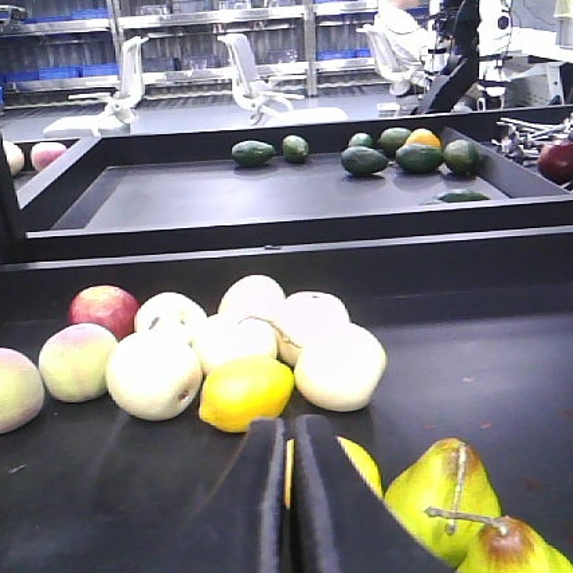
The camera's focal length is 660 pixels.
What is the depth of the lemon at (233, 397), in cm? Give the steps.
Real span ≈ 9.1 cm
Endpoints: (198, 414), (291, 371)
Apparent span = √((291 - 198)² + (414 - 371)²) = 102 px
Depth = focal length · real span / apparent span = 660 · 9.1 / 102 = 58.9 cm
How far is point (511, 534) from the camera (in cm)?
35.5
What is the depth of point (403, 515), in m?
0.422
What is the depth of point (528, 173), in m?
1.149
